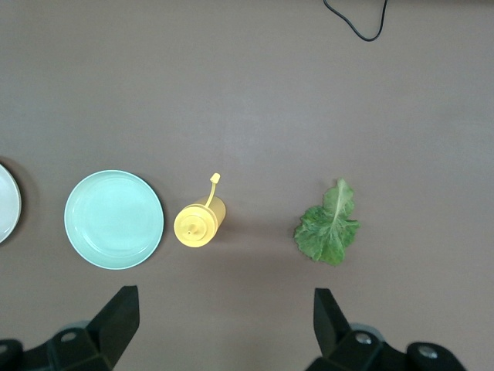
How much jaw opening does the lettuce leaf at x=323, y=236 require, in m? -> 0.106 m
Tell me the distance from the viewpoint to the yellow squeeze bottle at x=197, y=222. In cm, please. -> 43.1 cm
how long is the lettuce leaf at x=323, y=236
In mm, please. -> 162 mm
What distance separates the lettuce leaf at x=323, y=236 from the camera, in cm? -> 58.8 cm
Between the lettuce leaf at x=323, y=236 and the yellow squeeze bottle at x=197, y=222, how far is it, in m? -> 0.273 m
